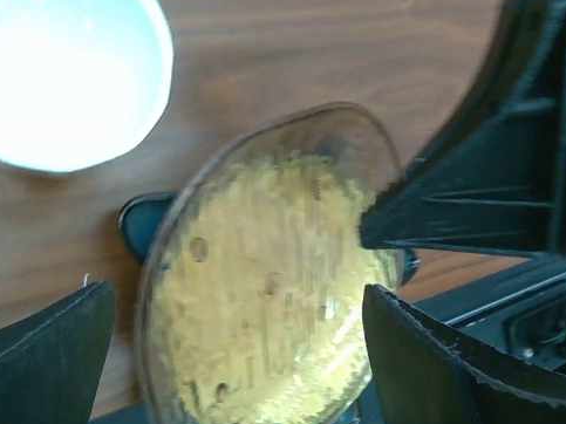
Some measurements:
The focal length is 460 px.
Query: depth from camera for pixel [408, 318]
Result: 11.1 cm
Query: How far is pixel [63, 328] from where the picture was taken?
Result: 10.6 cm
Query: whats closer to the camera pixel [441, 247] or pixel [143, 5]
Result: pixel [143, 5]
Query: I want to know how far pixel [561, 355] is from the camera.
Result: 48.5 cm
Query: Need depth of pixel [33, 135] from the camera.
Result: 15.0 cm
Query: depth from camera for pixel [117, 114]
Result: 16.7 cm
